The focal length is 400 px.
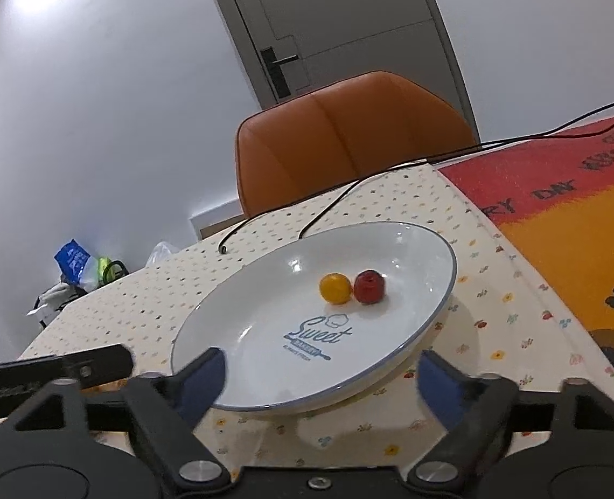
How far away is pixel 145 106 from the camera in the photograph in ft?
5.612

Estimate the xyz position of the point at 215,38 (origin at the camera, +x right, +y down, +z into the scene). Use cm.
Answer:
(-41.4, -94.1, 159.0)

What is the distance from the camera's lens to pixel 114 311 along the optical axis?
526 mm

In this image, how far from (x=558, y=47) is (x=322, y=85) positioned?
3.440 feet

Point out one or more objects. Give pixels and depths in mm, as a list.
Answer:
- orange chair [351,140]: 783 mm

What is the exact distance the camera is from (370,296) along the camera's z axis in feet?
0.956

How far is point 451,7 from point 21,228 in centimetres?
251.1

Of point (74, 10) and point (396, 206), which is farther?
point (74, 10)

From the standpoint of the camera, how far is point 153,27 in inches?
61.54

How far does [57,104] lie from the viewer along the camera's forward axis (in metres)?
1.696

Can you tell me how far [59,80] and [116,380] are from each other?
6.876 feet

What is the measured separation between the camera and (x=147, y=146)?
1783 mm

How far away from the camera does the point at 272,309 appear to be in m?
0.339

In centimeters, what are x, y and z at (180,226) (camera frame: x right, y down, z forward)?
(-62.8, -11.6, 193.5)

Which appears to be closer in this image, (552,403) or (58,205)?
(552,403)

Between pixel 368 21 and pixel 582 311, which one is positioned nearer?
pixel 582 311

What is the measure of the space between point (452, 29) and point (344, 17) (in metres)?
0.466

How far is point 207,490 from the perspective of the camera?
5.2 cm
